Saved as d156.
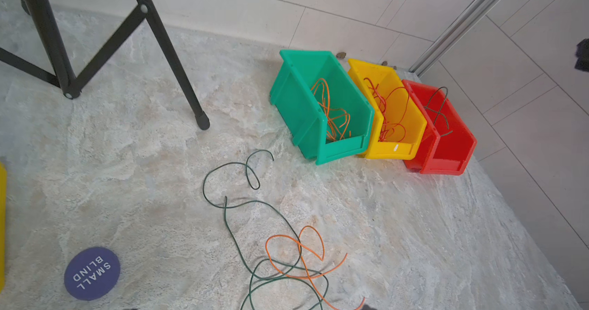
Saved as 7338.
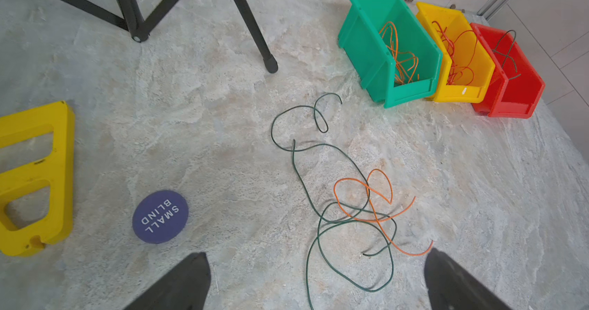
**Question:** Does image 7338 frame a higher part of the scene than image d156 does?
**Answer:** no

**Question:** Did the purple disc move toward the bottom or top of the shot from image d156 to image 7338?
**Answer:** top

